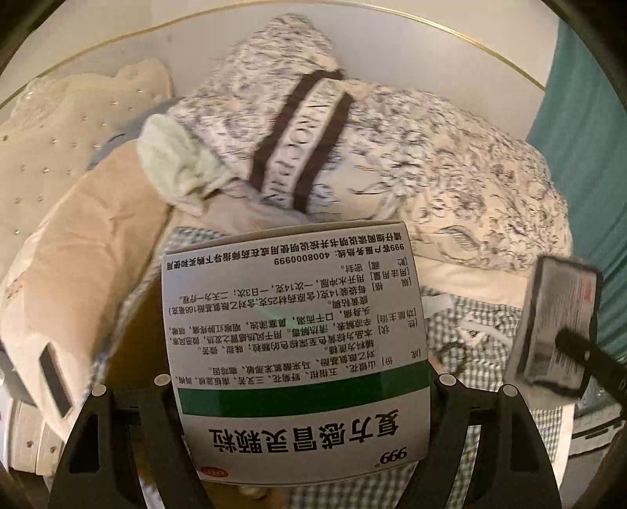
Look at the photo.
From where the camera sits, does the striped pillow at 306,137 lie nearer than the brown cardboard box at 137,337?

No

Does the white medicine box at 294,313 lie beyond 20 cm of the camera?

No

How far is the surface at 123,289 from where the picture was taken (cm)?

36.4 cm

How far away does the surface at 509,265 sit from the point where this was shot (cm)?

45.5 cm

What distance is there between the brown cardboard box at 137,337 and the striped pillow at 306,137 (cm)?

41.7 cm

How much distance separates the camera from the surface at 479,223 (cm)?

43.1 cm

